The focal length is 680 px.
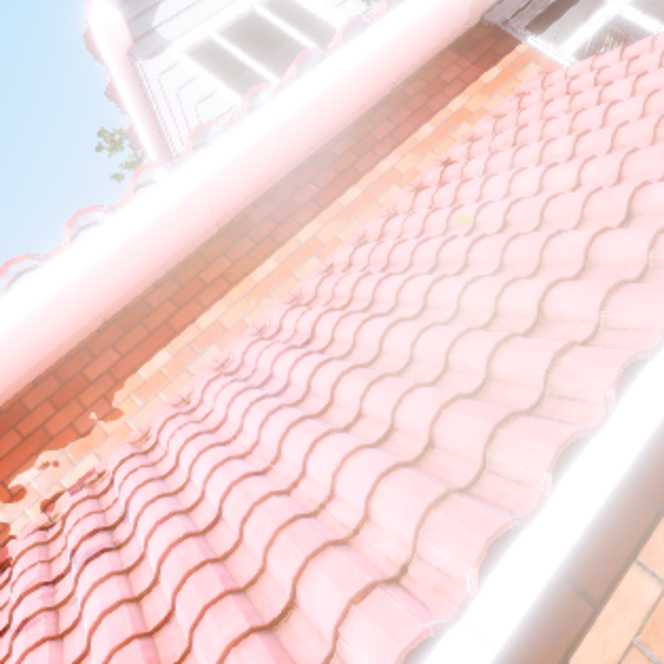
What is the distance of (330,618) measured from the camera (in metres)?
2.04

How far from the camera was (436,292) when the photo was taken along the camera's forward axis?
3.33 metres

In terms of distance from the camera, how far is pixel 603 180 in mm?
3210

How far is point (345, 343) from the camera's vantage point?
364 cm

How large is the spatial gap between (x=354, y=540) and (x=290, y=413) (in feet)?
3.36

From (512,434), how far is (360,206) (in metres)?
3.38

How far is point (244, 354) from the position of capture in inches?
176

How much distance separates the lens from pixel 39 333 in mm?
4500

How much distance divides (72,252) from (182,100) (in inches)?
81.3

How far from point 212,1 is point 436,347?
4899 millimetres

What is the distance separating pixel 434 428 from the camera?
8.07ft

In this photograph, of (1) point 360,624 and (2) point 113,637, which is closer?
(1) point 360,624

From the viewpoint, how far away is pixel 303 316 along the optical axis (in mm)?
4298

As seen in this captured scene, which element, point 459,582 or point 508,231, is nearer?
point 459,582

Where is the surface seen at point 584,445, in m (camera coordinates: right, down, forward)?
(0.76, 0.33, 2.01)

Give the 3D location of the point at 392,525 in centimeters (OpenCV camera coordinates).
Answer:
(20, 60, 222)

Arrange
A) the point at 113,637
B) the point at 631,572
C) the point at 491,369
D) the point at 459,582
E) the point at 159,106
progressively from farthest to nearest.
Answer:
the point at 159,106 > the point at 113,637 > the point at 491,369 > the point at 631,572 > the point at 459,582

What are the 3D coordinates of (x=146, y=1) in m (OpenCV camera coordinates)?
(-1.74, -3.14, 6.25)

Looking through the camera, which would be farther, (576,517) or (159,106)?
(159,106)

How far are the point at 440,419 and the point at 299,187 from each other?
3281 millimetres

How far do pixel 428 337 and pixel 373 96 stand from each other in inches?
127

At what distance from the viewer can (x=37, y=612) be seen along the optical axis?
3.34 metres

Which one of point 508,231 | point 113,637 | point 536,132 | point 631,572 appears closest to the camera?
point 631,572
